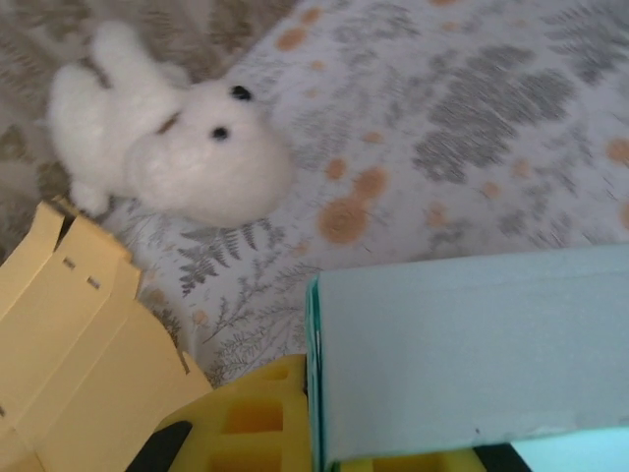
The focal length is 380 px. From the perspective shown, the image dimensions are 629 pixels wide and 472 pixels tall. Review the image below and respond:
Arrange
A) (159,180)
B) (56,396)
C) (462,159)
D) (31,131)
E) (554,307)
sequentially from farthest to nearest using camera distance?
1. (31,131)
2. (56,396)
3. (462,159)
4. (159,180)
5. (554,307)

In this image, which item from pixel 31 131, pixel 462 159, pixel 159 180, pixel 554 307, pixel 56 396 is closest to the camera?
pixel 554 307

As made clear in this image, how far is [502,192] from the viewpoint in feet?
0.967

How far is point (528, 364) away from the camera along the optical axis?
6.0 cm

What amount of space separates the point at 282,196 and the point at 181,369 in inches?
6.67

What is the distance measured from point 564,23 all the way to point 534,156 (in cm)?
14.5

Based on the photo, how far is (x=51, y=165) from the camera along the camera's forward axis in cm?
44.1

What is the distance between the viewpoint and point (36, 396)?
1.200 feet

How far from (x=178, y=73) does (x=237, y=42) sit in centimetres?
12.2

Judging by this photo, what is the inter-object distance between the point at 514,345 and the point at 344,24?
1.518 ft

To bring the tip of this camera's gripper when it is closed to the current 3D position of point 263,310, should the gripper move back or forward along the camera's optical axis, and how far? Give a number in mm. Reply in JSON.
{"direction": "forward", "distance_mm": 230}

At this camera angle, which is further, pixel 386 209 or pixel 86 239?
pixel 86 239

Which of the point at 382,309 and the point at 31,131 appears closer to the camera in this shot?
the point at 382,309

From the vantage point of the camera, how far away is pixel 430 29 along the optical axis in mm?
392

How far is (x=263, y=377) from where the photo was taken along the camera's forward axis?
3.14 inches

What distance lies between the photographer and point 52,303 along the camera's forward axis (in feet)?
1.321

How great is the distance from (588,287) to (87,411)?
397 mm

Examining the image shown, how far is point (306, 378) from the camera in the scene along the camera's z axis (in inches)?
3.04

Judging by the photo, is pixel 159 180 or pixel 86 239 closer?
pixel 159 180

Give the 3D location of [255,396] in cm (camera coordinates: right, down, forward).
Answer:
(-1.2, 3.0, 7.1)

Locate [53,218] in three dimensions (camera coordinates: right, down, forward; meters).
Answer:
(-0.292, -0.020, 0.419)

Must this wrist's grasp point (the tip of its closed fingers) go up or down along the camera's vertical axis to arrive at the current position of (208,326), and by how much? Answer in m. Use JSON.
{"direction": "down", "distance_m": 0.045}

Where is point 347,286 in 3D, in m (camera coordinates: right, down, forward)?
(0.006, 0.010, 0.074)

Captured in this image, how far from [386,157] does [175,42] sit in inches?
11.92

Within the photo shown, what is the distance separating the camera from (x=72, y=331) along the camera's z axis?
384mm

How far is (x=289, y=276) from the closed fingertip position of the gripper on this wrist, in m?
0.237

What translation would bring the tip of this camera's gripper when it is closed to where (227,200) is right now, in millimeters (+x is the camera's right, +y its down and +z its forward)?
(-74, -63, 212)
